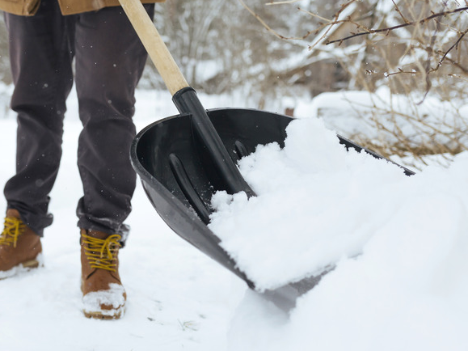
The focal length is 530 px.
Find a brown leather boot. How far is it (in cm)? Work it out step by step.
Position in the image: (101, 276)
Endpoints: (96, 230), (106, 319)
Span in pixels = √((106 - 96)² + (319 - 230)²) = 90 px
Actual span ≈ 23.6 cm
Distance from the camera = focal length · actual span / span in pixels = 530 · 23.6 / 90 = 139.0 cm
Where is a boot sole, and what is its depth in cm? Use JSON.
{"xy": [6, 272], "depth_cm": 150.4}
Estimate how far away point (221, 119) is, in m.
1.259
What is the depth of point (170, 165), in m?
1.162
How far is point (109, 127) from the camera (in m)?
1.406
